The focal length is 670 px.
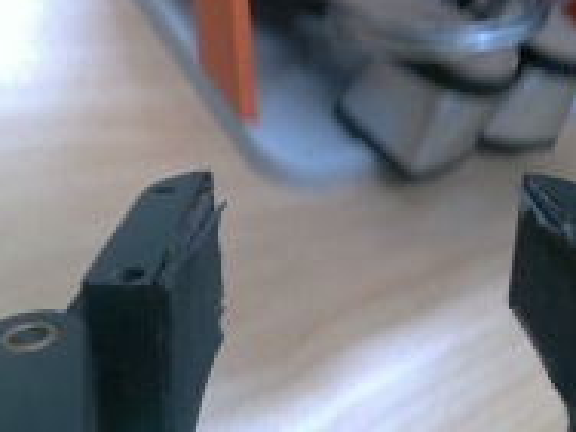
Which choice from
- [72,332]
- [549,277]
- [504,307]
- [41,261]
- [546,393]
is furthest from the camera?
[504,307]

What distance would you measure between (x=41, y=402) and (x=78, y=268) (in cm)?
15.5

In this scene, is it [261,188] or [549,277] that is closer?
[549,277]

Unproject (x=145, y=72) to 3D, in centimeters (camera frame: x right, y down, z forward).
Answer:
(-5.9, -6.0, 28.5)

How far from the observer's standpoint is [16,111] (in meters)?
0.248

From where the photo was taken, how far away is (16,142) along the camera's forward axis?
23.9cm

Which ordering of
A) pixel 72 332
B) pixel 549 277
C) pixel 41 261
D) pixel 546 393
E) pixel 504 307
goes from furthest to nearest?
pixel 504 307 > pixel 546 393 > pixel 41 261 > pixel 549 277 > pixel 72 332

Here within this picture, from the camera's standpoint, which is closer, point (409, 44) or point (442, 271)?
point (409, 44)

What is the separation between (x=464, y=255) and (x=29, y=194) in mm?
166

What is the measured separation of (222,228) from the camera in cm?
24.1

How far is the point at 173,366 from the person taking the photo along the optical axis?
3.24 inches

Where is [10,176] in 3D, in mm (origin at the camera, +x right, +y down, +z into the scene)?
(-93, -13, 229)

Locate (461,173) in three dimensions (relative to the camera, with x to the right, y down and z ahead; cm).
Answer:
(8.1, -2.0, 30.5)

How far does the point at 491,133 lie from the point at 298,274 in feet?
0.397

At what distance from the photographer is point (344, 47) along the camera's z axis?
326mm

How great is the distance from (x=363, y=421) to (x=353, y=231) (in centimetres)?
7.9

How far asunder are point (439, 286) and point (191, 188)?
0.560 ft

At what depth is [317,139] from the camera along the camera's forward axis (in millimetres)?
274

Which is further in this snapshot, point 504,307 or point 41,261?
point 504,307

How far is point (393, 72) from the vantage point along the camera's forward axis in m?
0.259

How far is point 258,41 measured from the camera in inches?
12.14

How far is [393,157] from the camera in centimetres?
27.1

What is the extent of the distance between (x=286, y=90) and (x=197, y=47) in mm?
41
